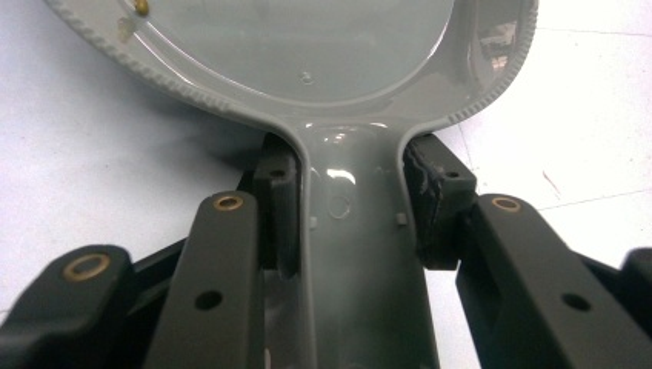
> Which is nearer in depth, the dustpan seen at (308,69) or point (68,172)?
point (68,172)
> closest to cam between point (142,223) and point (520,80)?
point (142,223)
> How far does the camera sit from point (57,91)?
9.5cm
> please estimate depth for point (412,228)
8.5cm
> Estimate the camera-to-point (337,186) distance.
8.9cm
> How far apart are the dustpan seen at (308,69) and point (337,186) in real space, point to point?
4.8cm
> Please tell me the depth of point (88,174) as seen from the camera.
9.2cm
